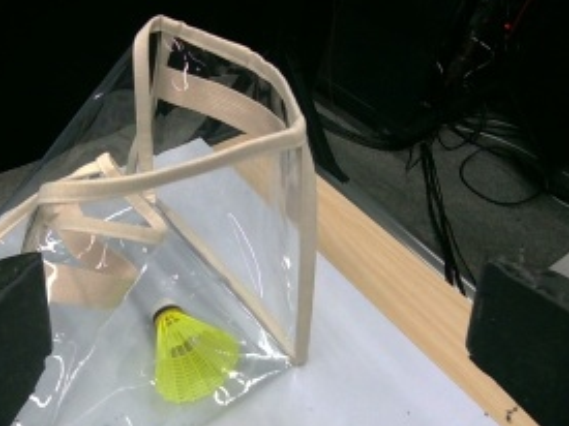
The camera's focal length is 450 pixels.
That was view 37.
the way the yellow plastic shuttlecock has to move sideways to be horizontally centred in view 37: right.
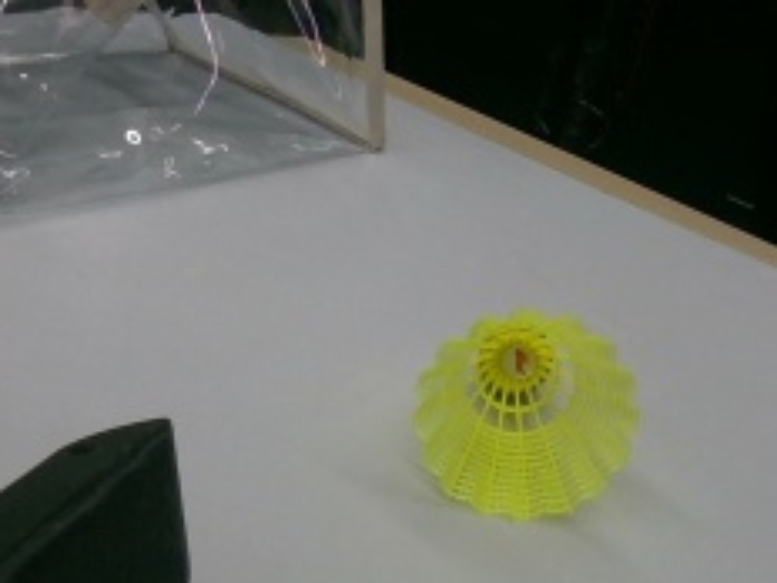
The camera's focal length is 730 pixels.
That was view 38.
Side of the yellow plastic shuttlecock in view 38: right.
